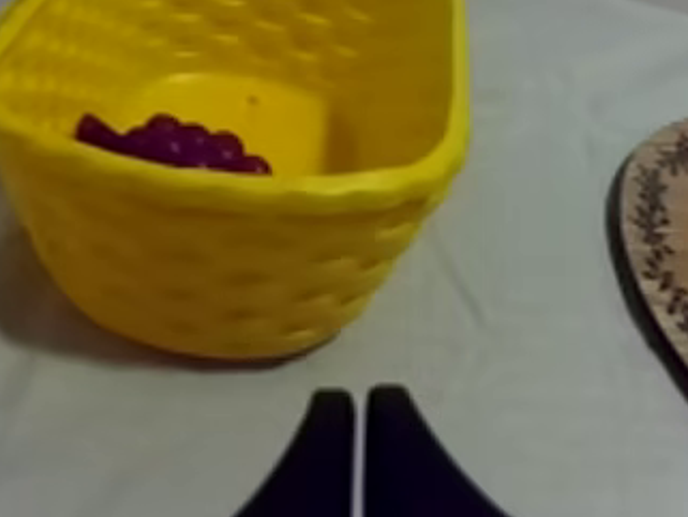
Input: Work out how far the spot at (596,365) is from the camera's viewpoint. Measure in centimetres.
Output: Somewhere near 37.3 cm.
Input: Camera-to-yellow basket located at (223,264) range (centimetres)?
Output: That's 28.0 cm.
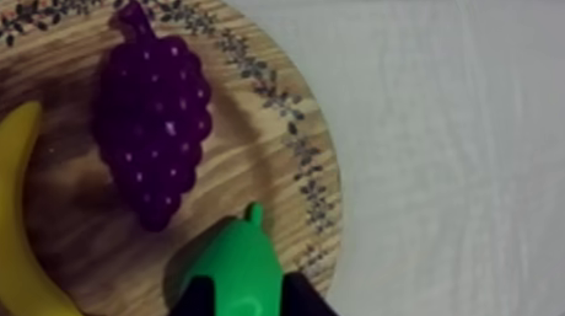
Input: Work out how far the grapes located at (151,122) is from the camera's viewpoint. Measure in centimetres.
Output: Somewhere near 26.2 cm.
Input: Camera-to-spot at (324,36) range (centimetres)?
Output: That's 36.1 cm.
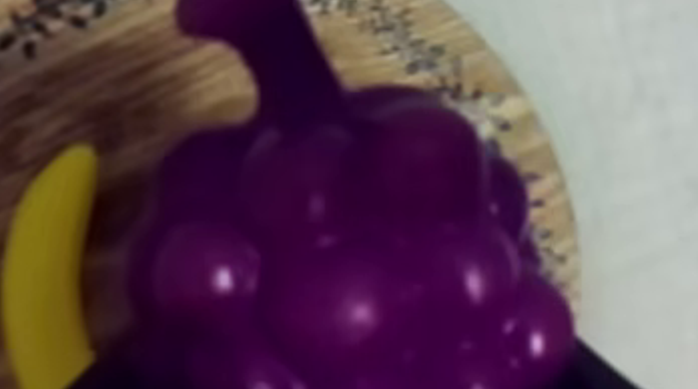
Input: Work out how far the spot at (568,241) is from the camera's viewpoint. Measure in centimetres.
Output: Somewhere near 34.9 cm.
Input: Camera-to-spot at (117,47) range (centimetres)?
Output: That's 31.3 cm.
